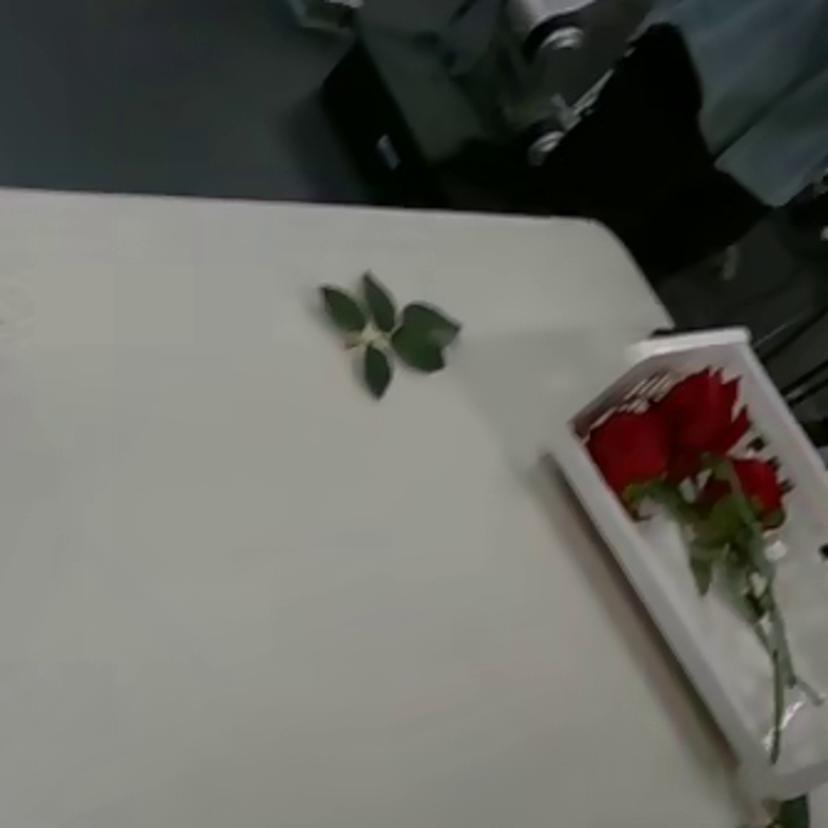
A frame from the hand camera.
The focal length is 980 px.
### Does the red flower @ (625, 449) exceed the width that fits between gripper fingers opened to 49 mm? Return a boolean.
true

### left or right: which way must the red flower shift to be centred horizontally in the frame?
left

